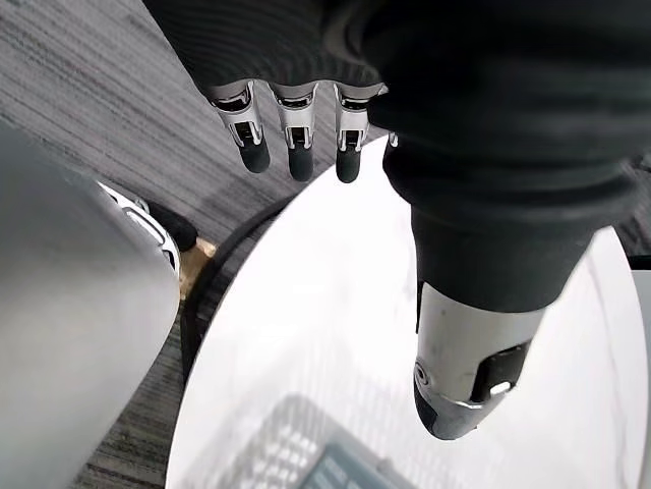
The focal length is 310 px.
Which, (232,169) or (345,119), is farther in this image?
(232,169)

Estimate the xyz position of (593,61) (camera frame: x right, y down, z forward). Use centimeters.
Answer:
(3.4, -2.5, 4.0)

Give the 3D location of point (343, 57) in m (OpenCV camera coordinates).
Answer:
(0.002, -0.045, 0.070)

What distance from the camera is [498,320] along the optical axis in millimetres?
68

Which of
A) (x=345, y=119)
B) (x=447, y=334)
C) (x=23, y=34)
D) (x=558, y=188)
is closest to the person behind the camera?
(x=558, y=188)

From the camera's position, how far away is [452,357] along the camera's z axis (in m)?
0.078

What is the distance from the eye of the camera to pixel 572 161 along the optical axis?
0.157 ft

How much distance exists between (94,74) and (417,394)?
0.683 m

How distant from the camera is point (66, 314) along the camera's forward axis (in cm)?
12.9

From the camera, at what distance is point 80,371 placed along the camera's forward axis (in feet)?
0.441

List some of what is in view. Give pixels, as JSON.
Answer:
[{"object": "table", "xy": [336, 295]}]

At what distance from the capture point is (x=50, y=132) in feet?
1.586

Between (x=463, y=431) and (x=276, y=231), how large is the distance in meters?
0.196

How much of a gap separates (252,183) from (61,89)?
32.7cm

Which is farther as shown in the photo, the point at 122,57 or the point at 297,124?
the point at 122,57

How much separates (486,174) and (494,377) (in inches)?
2.11

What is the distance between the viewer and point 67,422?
0.133 m

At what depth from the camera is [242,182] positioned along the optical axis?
0.601 metres
